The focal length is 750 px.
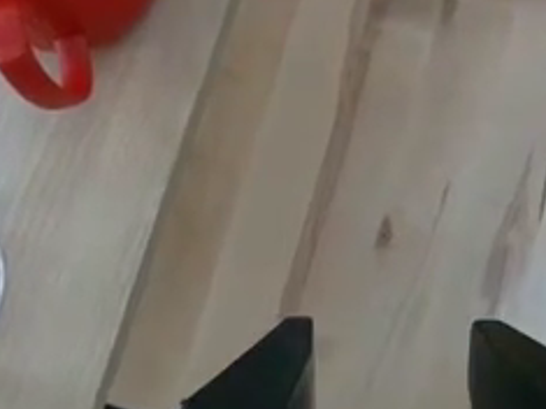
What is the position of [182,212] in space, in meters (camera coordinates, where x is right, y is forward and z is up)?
(-0.056, 0.476, -0.005)

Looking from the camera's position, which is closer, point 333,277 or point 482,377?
point 482,377

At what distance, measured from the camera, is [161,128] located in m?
0.329

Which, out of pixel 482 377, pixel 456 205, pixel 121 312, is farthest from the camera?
pixel 456 205

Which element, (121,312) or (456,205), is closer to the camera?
(121,312)

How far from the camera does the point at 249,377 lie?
0.275ft

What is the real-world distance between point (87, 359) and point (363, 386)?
0.589 ft

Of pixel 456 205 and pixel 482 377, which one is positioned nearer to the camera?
pixel 482 377

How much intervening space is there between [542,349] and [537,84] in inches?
15.28

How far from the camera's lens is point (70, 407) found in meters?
0.310

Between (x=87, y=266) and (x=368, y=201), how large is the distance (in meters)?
0.191

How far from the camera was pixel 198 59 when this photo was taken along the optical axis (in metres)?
0.333

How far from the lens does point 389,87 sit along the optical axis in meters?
0.466

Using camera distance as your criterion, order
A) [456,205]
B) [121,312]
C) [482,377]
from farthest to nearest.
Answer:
[456,205] > [121,312] > [482,377]

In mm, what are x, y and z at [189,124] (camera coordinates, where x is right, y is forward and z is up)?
(-35, 328, 34)

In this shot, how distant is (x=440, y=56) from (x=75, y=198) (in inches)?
9.76

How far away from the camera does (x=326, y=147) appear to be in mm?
467

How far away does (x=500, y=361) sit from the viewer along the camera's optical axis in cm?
8.8

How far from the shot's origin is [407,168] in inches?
17.85

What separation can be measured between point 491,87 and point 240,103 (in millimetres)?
157

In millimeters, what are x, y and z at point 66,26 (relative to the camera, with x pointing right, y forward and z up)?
(-78, 292, 67)

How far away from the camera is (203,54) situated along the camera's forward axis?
33.3 cm

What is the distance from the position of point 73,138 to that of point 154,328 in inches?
6.51
